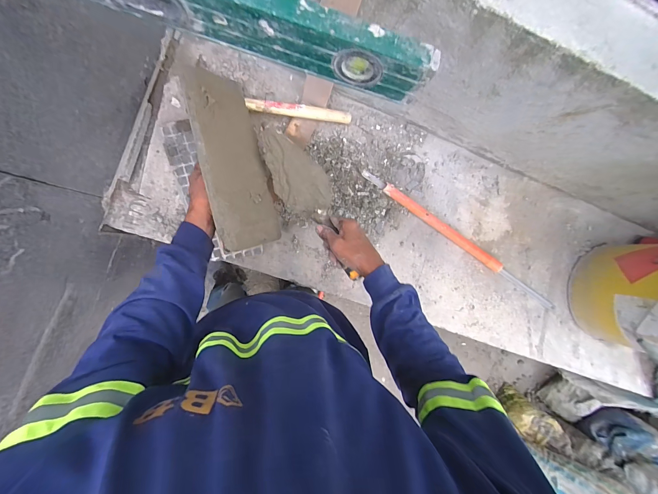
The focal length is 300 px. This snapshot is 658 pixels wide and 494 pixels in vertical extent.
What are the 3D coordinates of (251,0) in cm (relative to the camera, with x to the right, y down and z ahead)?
(-5.8, -18.5, 22.5)

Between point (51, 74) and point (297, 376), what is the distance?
0.511m

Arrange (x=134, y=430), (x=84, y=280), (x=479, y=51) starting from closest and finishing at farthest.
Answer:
(x=134, y=430), (x=479, y=51), (x=84, y=280)

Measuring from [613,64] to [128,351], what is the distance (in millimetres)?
764

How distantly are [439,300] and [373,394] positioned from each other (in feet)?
1.796

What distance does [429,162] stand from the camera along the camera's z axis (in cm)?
76.8

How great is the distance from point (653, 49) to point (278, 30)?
0.573 meters

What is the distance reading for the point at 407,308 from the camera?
1.500 feet

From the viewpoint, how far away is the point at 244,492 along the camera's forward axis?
178 millimetres

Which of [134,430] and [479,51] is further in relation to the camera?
[479,51]

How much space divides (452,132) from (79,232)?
81.4 centimetres

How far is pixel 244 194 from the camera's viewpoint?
0.540 meters

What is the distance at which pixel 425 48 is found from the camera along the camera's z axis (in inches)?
9.77

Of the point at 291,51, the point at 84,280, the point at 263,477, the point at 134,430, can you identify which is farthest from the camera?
the point at 84,280

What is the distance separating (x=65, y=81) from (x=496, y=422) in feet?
2.331

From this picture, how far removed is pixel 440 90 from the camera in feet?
1.909

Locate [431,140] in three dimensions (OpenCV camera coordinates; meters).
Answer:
(0.259, -0.268, 0.753)

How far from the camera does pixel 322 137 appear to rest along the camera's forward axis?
720 millimetres

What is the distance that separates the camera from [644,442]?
1583 millimetres

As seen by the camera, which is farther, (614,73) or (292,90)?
(292,90)

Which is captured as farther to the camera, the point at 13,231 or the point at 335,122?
the point at 335,122

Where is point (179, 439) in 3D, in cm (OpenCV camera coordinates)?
(-10.6, 13.7, 21.3)

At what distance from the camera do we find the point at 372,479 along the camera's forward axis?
19.8cm
